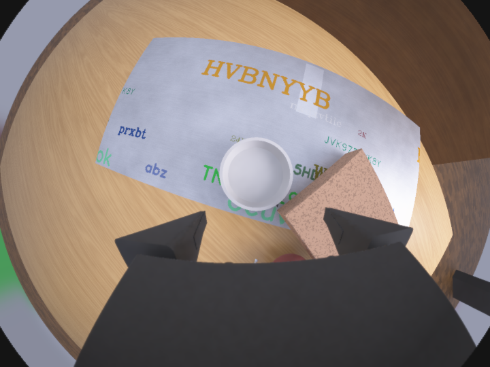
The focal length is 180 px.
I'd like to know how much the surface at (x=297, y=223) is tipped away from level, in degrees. 1
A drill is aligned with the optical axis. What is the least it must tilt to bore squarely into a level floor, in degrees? 1
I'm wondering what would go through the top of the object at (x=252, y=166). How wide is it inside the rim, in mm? 60
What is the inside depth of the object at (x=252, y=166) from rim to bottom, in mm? 14
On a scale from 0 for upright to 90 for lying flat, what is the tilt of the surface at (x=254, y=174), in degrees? 90
